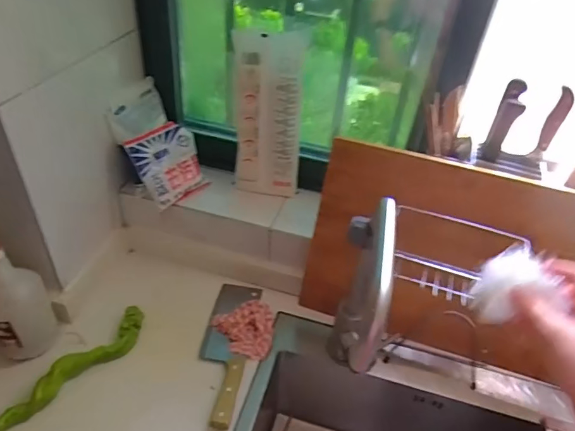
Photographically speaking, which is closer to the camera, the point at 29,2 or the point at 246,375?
the point at 29,2

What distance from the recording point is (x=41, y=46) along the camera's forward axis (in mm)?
591

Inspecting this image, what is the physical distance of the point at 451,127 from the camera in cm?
69.7

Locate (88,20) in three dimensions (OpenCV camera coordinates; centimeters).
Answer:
(-29.5, -29.0, 66.8)

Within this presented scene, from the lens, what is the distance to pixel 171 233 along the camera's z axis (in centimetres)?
84.3

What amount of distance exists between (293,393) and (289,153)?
49.7 centimetres

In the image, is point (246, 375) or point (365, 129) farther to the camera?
point (365, 129)

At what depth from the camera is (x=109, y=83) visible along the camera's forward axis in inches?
29.15

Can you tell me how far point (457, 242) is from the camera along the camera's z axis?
2.220 feet

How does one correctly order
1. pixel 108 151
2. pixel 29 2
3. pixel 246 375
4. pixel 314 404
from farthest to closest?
pixel 314 404 > pixel 108 151 > pixel 246 375 > pixel 29 2

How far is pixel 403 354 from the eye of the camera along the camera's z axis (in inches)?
30.31

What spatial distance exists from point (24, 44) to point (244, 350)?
547 mm

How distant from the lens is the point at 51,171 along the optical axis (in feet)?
2.18

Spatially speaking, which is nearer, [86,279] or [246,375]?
[246,375]

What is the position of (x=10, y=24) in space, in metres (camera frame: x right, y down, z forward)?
(-0.328, -0.227, 0.533)

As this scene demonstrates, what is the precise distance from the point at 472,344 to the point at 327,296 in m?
0.24

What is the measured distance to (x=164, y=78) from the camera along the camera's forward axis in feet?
2.80

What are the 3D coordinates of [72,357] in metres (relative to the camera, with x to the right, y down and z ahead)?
(-0.322, 0.213, 0.674)

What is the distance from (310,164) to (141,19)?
1.301ft

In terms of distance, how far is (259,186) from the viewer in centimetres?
85.8

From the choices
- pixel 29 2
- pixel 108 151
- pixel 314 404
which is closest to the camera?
pixel 29 2

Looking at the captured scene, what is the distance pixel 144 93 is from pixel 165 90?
52 millimetres

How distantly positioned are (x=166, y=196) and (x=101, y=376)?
31.1 cm
